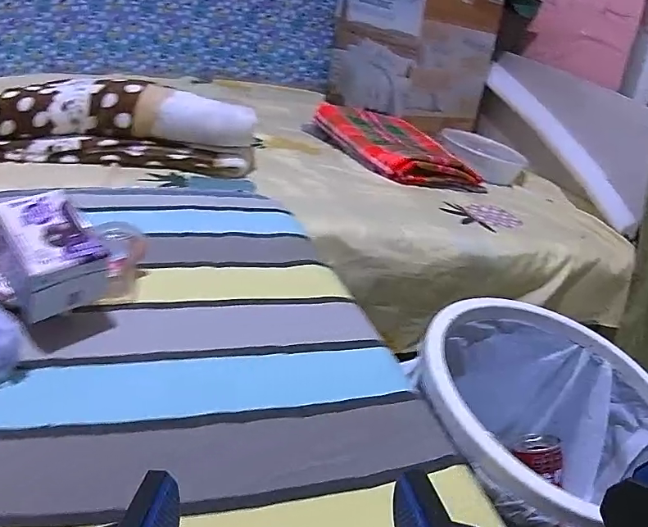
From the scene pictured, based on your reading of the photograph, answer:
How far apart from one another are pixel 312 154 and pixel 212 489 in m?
0.836

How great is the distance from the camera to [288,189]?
2.518 ft

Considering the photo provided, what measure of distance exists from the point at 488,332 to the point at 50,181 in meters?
0.590

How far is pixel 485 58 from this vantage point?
1.321 meters

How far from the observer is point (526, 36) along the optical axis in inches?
53.98

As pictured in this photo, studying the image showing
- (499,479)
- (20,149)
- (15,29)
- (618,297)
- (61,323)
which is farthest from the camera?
(15,29)

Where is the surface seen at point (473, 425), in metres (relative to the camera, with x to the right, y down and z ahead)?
(0.087, 0.091, 0.271)

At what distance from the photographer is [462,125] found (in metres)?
1.426

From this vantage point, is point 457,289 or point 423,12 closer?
point 457,289

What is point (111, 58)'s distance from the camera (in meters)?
1.275

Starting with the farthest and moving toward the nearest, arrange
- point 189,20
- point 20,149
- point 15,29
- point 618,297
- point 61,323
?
point 189,20 → point 15,29 → point 618,297 → point 20,149 → point 61,323

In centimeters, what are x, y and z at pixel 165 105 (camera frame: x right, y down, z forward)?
(-24.0, -25.3, 73.4)

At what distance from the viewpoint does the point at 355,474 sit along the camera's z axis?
0.756 ft

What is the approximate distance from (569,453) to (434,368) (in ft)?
0.710

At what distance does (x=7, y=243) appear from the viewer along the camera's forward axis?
24.2 cm

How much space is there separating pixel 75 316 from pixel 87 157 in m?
0.522

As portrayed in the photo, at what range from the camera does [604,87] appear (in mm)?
1149

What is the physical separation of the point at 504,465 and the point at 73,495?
21.9cm

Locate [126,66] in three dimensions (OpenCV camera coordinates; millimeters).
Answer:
(-552, -591, 1310)

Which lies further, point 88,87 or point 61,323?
point 88,87

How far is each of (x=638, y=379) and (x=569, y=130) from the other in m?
1.007

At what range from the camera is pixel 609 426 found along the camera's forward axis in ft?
1.299

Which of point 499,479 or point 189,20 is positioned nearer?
point 499,479
